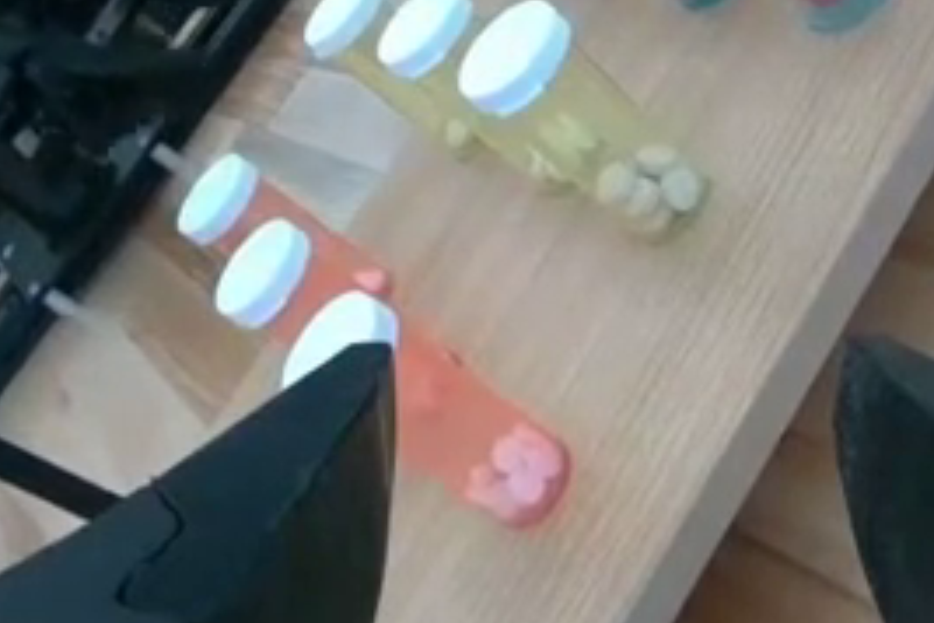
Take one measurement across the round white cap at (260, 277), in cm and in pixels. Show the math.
True size: about 2.6 cm
Endpoints: (233, 321), (292, 226)
Size in the image = sqrt((292 - 233)^2 + (321 - 226)^2) = 112 px
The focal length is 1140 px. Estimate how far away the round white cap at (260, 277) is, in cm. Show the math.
Depth = focal length * true size / size in the image = 1140 * 2.6 / 112 = 26.5 cm
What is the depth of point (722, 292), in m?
0.253
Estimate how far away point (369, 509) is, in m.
0.093
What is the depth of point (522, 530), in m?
0.254
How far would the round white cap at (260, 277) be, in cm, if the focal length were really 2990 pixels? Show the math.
Depth = focal length * true size / size in the image = 2990 * 2.6 / 112 = 69.4 cm
